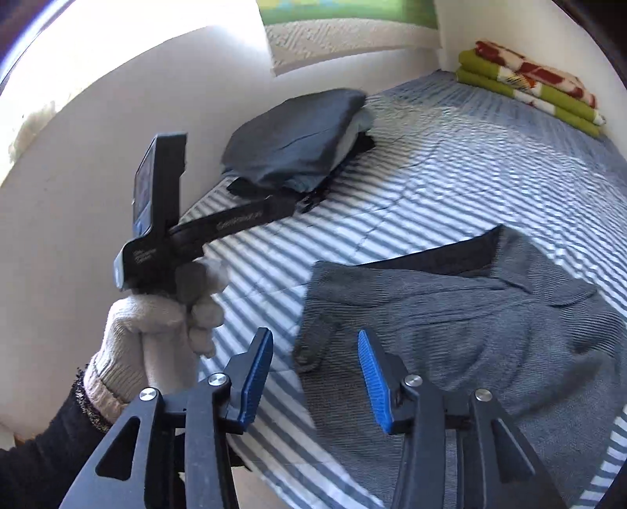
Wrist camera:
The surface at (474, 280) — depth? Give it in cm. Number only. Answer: 21.4
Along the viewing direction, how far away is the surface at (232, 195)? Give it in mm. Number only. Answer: 476
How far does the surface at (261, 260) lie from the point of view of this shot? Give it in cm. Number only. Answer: 34.9
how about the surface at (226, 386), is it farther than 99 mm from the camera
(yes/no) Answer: No
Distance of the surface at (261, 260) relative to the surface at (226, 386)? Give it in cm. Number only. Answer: 28.7
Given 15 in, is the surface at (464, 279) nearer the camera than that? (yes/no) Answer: Yes
